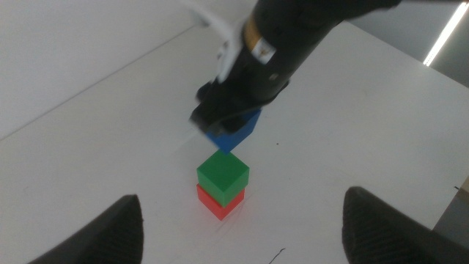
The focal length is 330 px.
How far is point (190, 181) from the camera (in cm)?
55.4
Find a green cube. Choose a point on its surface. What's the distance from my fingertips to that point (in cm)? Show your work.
Where the fingertips would meet: at (245, 218), depth: about 11.9 cm
Green cube: at (223, 171), depth: about 43.5 cm
Ahead = object depth - fingertip depth = 43.5 - 11.9 = 31.6 cm
Right of the fingertips: about -1.8 cm
Down from the fingertips: about 2.1 cm
Total distance = sqrt(ahead^2 + right^2 + down^2) = sqrt(31.6^2 + (-1.8)^2 + 2.1^2) = 31.7 cm
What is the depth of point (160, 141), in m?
0.61
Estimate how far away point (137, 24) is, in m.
0.64
